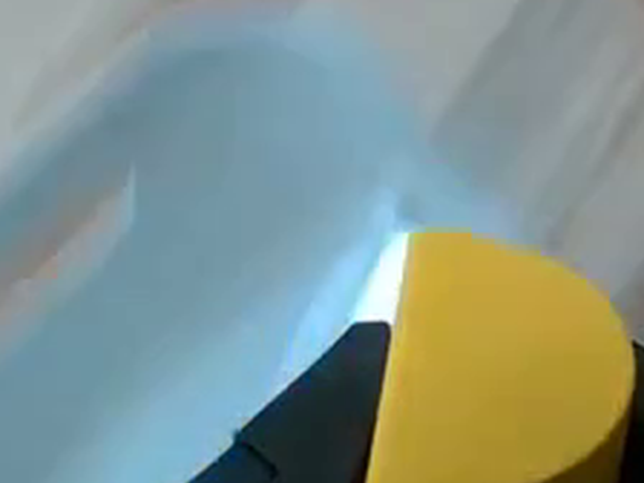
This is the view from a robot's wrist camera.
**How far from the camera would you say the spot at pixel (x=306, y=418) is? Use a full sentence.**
From the lens, the spot at pixel (x=306, y=418) is about 8.0 cm away.

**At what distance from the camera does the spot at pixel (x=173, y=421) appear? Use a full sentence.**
The distance between the camera and the spot at pixel (x=173, y=421) comes out to 20.7 cm.

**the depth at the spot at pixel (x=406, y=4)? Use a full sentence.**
From where the picture was taken, the spot at pixel (x=406, y=4) is about 21.5 cm away.

